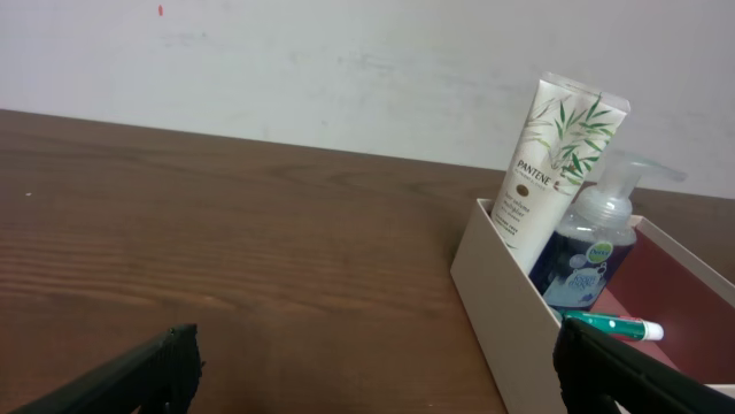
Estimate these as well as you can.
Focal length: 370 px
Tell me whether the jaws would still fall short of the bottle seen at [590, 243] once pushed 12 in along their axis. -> No
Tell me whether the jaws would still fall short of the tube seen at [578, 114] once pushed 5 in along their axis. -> Yes
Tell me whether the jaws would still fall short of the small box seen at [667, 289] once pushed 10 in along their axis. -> No
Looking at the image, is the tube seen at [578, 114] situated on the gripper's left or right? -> Right
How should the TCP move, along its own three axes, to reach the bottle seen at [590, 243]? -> 19.0 cm right, 9.5 cm down, 20.1 cm forward
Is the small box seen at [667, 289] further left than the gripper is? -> No
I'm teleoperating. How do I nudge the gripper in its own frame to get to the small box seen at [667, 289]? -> 28.2 cm right, 15.0 cm down, 20.8 cm forward
